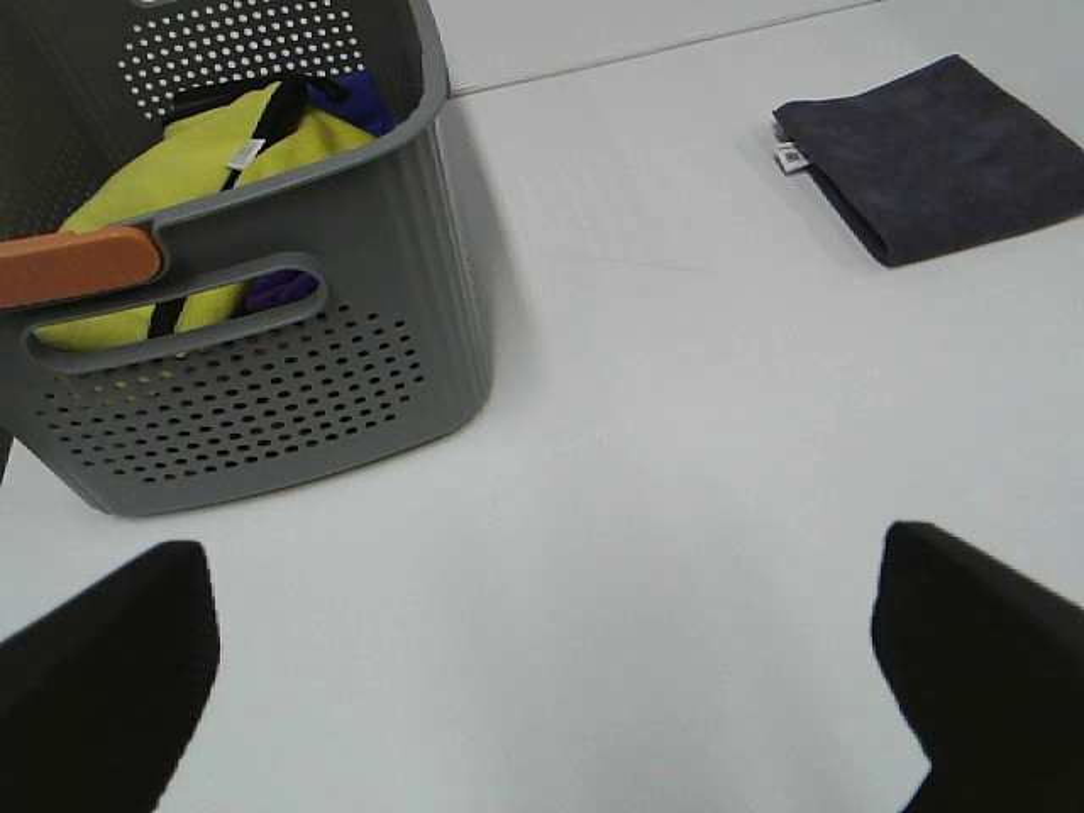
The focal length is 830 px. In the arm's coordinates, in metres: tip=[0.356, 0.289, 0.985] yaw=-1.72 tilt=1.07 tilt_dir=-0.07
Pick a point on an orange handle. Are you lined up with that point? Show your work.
Orange handle: pixel (77, 266)
Going straight down, the gripper lands: below the picture
Offset right in the picture ≈ -0.168 m
Offset up in the picture ≈ 0.162 m
Picture right, in the arm's axes = (cos(yaw), sin(yaw)) = (cos(-1.72), sin(-1.72)) = (-0.149, -0.989)
Picture up, in the arm's axes = (-sin(yaw), cos(yaw)) = (0.989, -0.149)
Move = offset right × picture right + offset up × picture up = -0.168 × (-0.149, -0.989) + 0.162 × (0.989, -0.149) = (0.185, 0.142) m
Goal = tip + move = (0.356, 0.289) + (0.185, 0.142) = (0.541, 0.431) m
Distance to move = √(0.185² + 0.142²) = 0.233 m
Lined up (within 0.02 m)? 0.233 ≥ 0.02, so no
